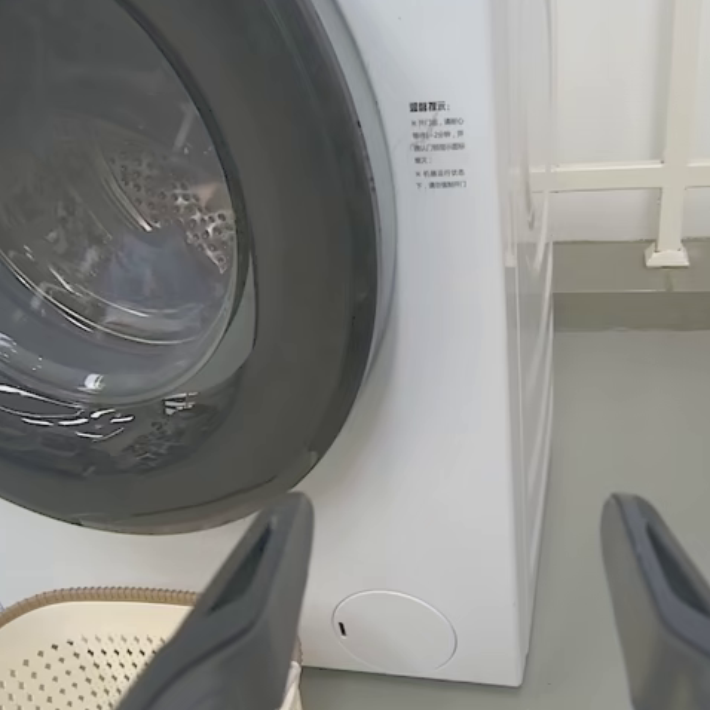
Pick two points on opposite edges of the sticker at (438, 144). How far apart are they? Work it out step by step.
Actual size ≈ 4.4 cm
Opposite edges: (438, 101), (438, 190)
Size in the image = 190 - 101 = 89 px
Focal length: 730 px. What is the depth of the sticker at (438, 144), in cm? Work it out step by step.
Distance from the camera = focal length * actual size / size in the image = 730 * 4.4 / 89 = 36.1 cm
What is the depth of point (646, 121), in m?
1.093
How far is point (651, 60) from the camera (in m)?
1.048
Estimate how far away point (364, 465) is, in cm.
49.5
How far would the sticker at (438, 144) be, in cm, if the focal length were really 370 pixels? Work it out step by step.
Distance from the camera = focal length * actual size / size in the image = 370 * 4.4 / 89 = 18.3 cm
